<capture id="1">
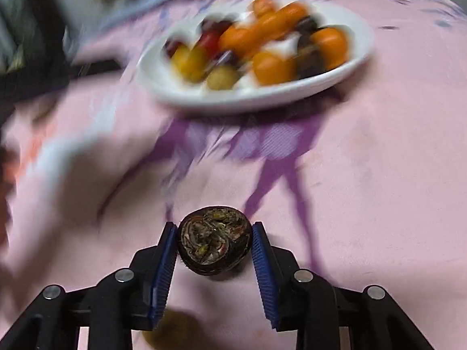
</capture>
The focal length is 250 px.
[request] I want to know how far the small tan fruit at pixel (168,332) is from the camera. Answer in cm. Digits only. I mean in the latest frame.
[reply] 10.0
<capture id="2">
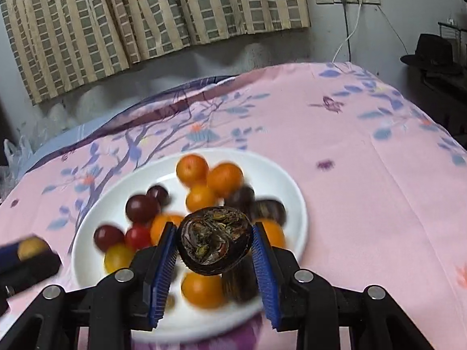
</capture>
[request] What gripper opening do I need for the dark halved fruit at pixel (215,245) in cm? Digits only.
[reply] 3.7
